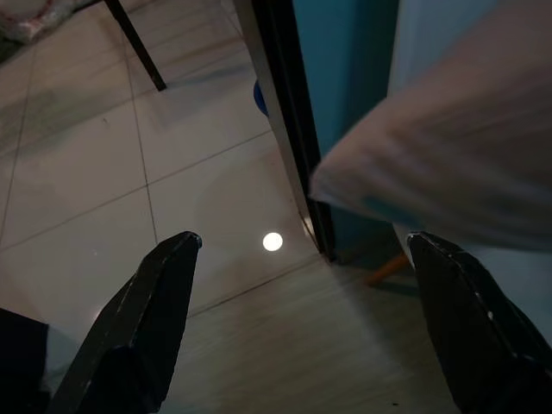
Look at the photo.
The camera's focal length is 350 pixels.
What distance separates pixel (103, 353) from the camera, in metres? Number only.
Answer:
0.064
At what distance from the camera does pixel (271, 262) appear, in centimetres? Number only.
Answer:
89.7
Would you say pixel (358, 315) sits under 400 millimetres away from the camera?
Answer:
No
